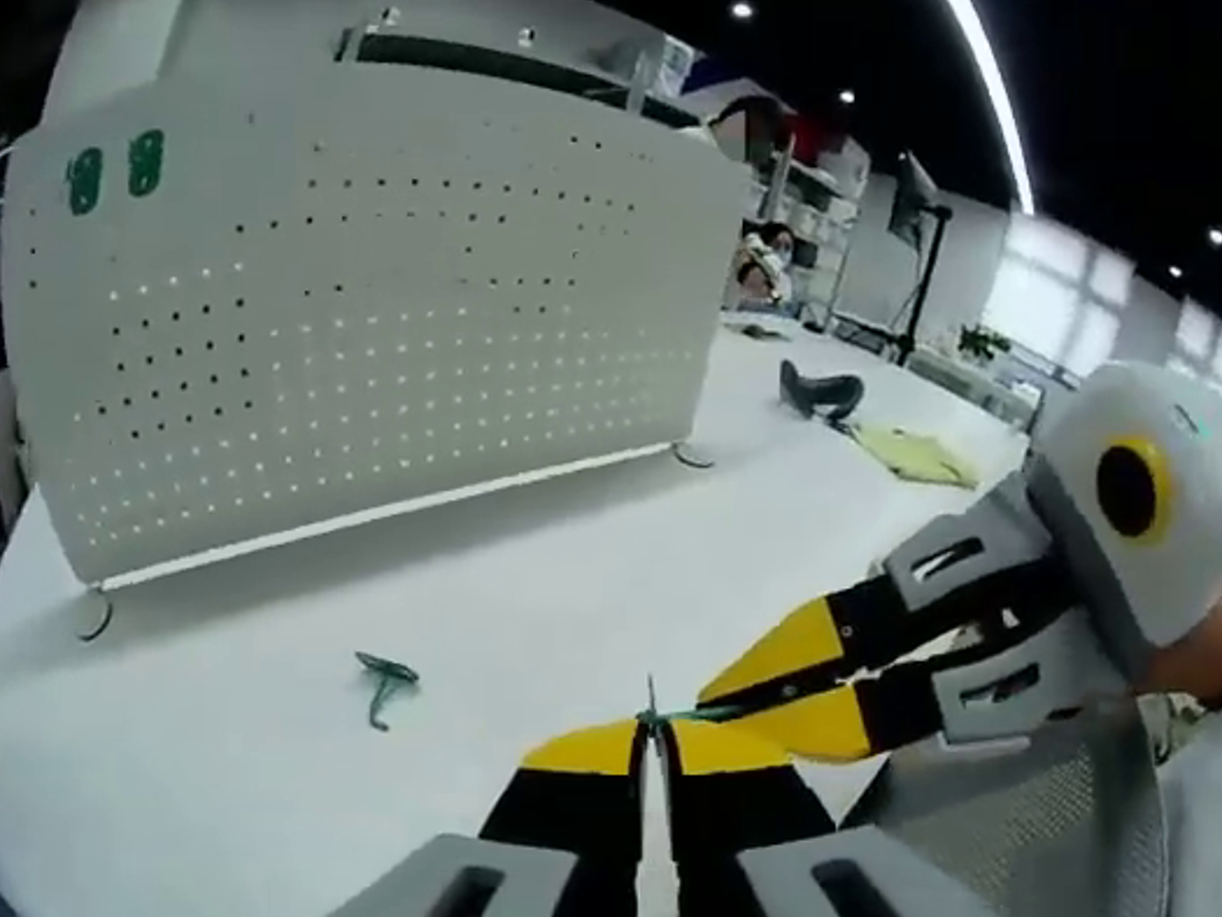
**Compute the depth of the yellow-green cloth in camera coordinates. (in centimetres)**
79.7

